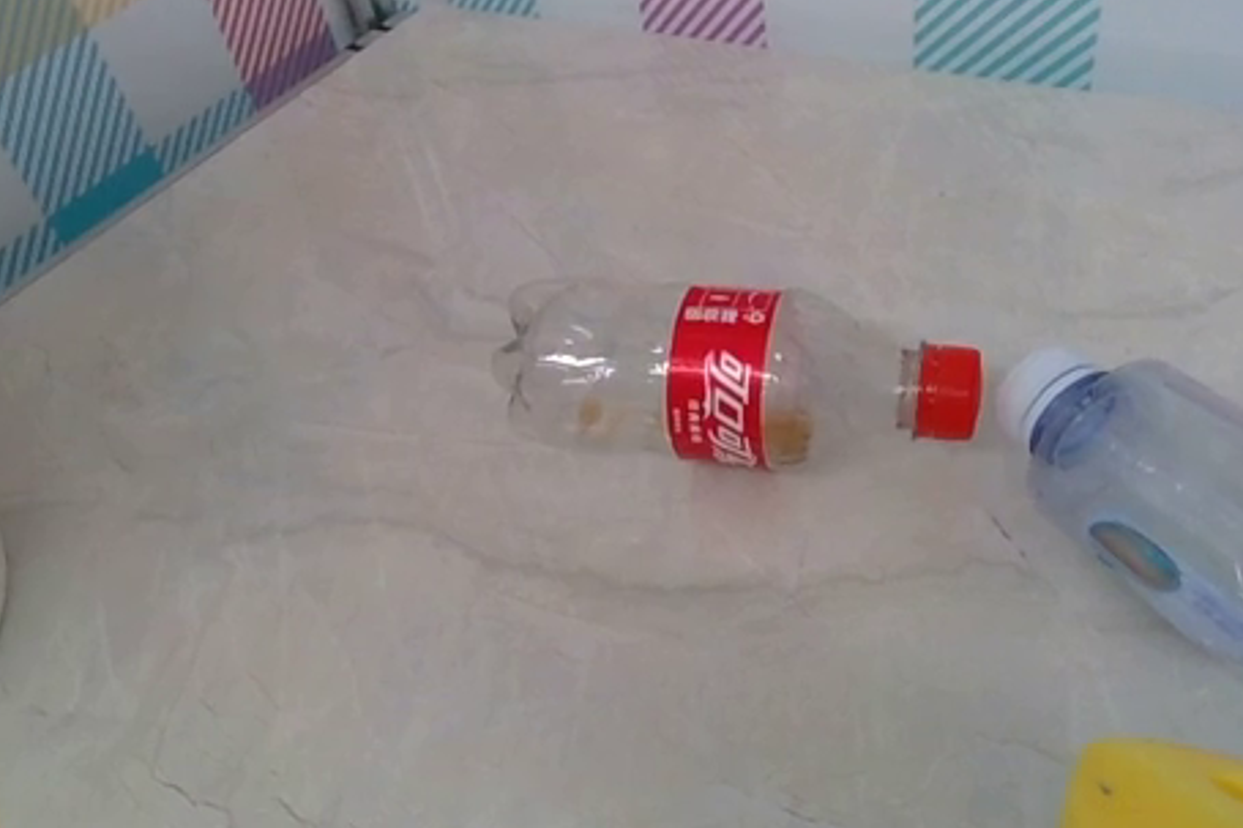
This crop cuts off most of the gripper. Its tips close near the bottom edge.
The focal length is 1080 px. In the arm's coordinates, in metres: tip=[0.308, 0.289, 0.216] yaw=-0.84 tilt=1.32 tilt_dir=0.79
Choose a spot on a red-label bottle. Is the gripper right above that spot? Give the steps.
Red-label bottle: pixel (738, 373)
Going straight down, the gripper lands: below the picture
Error right in the picture ≈ 0.039 m
Error up in the picture ≈ 0.214 m
Picture right, in the arm's axes = (cos(yaw), sin(yaw)) = (cos(-0.84), sin(-0.84)) = (0.667, -0.745)
Picture up, in the arm's axes = (-sin(yaw), cos(yaw)) = (0.745, 0.667)
Move = error right × picture right + error up × picture up = 0.039 × (0.667, -0.745) + 0.214 × (0.745, 0.667) = (0.185, 0.114) m
Target = tip + move = (0.308, 0.289) + (0.185, 0.114) = (0.493, 0.403) m
Distance to move = √(0.185² + 0.114²) = 0.217 m
Lined up (within 0.02 m)? 0.217 ≥ 0.02, so no
